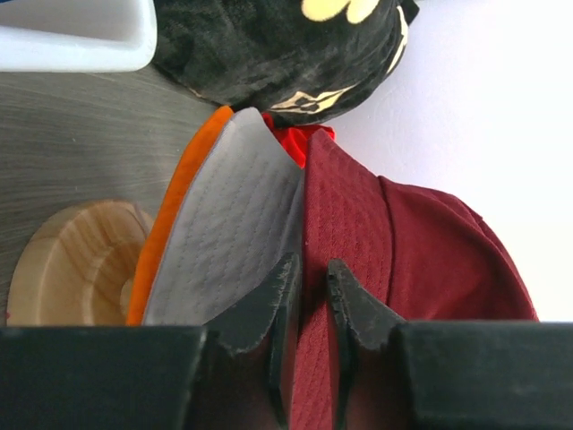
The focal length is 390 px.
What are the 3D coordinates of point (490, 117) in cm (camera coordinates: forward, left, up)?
(78.1, -43.0, 20.5)

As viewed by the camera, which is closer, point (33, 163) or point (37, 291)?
point (37, 291)

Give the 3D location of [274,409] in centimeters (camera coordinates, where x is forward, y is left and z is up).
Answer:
(7.1, 0.2, -3.6)

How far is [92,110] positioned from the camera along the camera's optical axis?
31.8 cm

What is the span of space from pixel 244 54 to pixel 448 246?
295 millimetres

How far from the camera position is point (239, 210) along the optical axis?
0.168 metres

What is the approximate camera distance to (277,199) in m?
0.175

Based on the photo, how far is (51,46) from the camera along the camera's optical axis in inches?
5.65

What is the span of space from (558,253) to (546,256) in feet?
0.082

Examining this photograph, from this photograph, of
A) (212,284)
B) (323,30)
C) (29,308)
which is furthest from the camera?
(323,30)

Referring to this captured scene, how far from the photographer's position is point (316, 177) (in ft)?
0.524

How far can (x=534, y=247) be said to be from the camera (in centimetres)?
79.8

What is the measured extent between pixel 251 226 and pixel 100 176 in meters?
0.205

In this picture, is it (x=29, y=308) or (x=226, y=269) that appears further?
(x=29, y=308)

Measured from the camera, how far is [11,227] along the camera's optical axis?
0.239 metres

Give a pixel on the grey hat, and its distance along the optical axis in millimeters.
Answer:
(233,224), 165 millimeters

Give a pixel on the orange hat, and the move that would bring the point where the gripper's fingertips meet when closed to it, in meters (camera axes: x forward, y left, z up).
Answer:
(172, 215), offset (0.016, 0.057, 0.019)

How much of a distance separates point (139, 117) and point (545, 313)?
89.4 cm

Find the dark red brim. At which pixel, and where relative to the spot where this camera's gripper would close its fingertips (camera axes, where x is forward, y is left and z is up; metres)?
[331, 224], offset (0.001, -0.008, 0.015)

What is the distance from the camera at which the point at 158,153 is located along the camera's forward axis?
0.406 m
